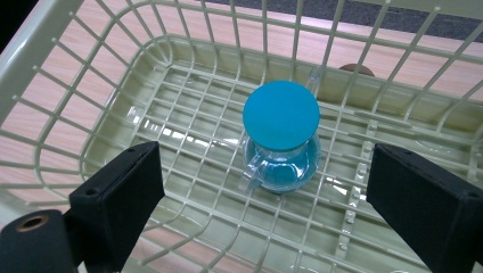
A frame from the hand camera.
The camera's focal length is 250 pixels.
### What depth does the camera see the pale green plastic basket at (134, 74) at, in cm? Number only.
29.5

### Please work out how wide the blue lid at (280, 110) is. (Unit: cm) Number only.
4.1

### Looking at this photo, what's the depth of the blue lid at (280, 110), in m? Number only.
0.139

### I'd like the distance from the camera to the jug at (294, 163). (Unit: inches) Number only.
6.8

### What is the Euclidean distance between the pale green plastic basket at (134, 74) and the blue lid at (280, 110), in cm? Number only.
22.3

